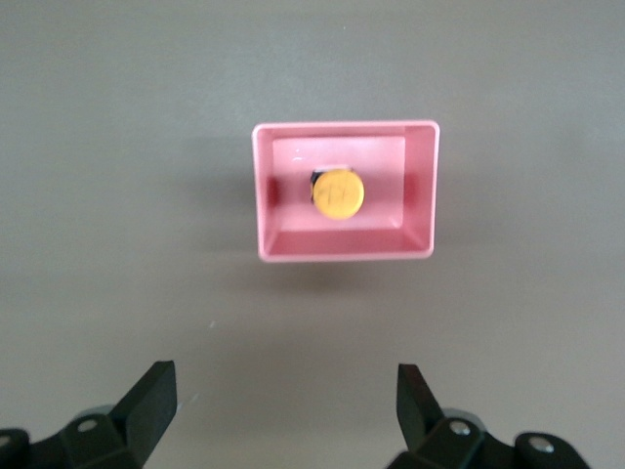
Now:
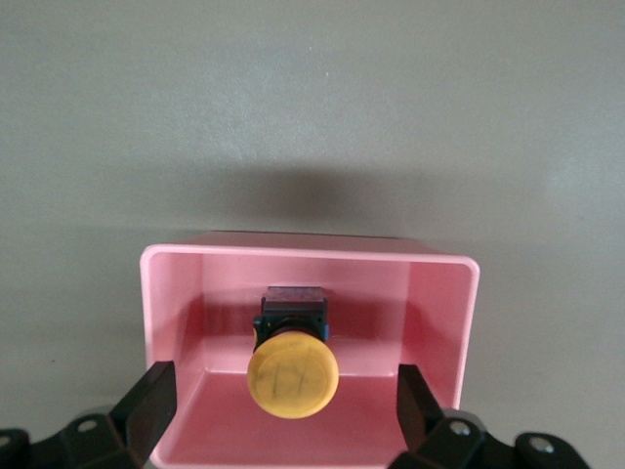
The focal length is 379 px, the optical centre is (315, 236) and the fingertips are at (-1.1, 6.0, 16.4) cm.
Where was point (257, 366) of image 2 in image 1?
[318, 186]
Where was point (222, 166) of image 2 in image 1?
[282, 93]
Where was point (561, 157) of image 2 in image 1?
[498, 72]
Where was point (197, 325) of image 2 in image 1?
[273, 196]
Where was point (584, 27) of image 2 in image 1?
out of view
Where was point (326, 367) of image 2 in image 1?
[356, 185]
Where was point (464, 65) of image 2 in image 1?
[431, 14]
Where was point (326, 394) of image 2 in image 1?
[357, 202]
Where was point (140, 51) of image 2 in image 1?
[226, 21]
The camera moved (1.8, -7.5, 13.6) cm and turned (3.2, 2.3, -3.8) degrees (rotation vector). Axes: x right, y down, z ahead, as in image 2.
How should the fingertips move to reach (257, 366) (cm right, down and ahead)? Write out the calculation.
In image 1: (318, 186)
Lens distortion: small
Without the rotation = (318, 186) rotated by (-3.2, -2.3, 3.8) degrees = (305, 207)
Disparity in y = 207 - 366 = -159 px
Pixels from centre = 207 - 236 = -29 px
Depth = (focal length * move down - pixels from centre * move ahead) / disparity = (379 * (-7.5) - (-29) * 13.6) / (-159) = (-2842.5 - (-394.4)) / (-159) = -2448.1 / (-159) = 15.4 cm
Right of the camera = (x - centre x) * depth / focal length = (257 - 315) * 15.4 / 379 = -2.4 cm
Down from the camera = (y - centre y) * depth / focal length = (366 - 236) * 15.4 / 379 = 5.3 cm
Offset = (right, down, depth) - fingertips = (-2.4, 5.3, 15.4) - (-1.1, 6.0, 16.4) = (-1.3, -0.7, -1.0) cm
Would the fingertips close on that exact spot? yes
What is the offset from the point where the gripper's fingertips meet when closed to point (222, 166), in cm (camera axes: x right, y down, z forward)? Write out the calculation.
In image 1: (282, 93)
Lens distortion: small
Without the rotation = (282, 93) rotated by (-3.2, -2.3, 3.8) degrees = (276, 114)
Disparity in x = 276 - 222 = 54 px
Pixels from centre = 276 - 315 = -39 px
Depth = (focal length * move right - pixels from centre * move ahead) / disparity = (379 * 1.8 - (-39) * 13.6) / 54 = (682.2 - (-530.4)) / 54 = 1212.6 / 54 = 22.5 cm
Right of the camera = (x - centre x) * depth / focal length = (222 - 315) * 22.5 / 379 = -5.5 cm
Down from the camera = (y - centre y) * depth / focal length = (166 - 236) * 22.5 / 379 = -4.2 cm
Offset = (right, down, depth) - fingertips = (-5.5, -4.2, 22.5) - (-1.1, 6.0, 16.4) = (-4.4, -10.2, 6.1) cm
Would the fingertips close on that exact spot? no
